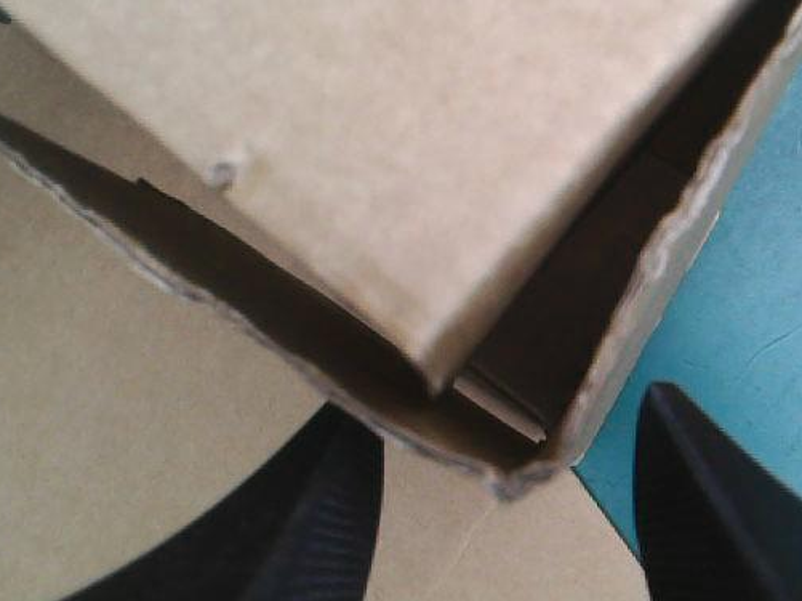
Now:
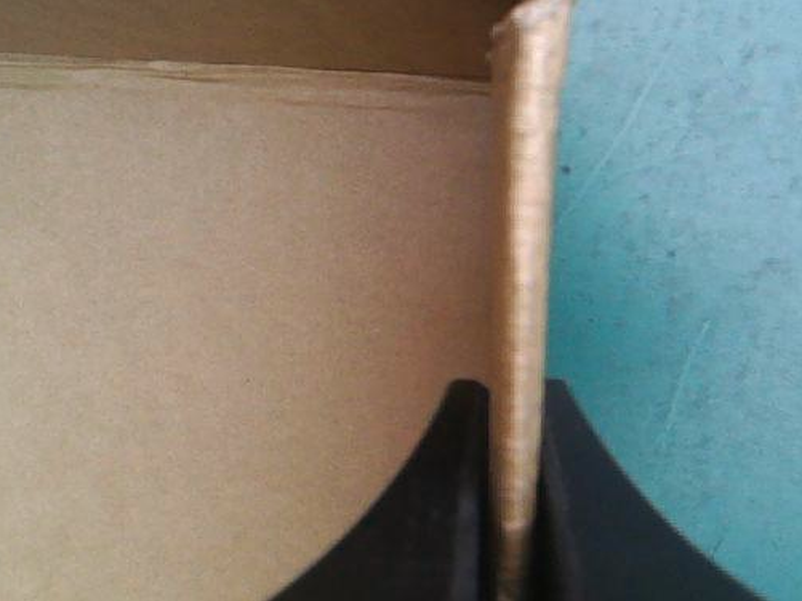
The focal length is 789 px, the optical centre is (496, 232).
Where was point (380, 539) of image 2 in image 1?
on the gripper
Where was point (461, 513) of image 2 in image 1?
on the gripper
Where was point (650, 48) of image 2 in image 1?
out of view
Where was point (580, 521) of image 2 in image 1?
on the gripper
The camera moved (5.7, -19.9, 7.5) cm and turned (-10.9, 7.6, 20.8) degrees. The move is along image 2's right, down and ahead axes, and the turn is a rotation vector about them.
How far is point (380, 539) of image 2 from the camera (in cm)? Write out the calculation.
In image 1: it moves with the camera, so can't triangulate
Depth ≈ 7.7 cm
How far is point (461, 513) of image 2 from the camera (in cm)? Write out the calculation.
In image 1: it moves with the camera, so can't triangulate
Depth ≈ 8.2 cm
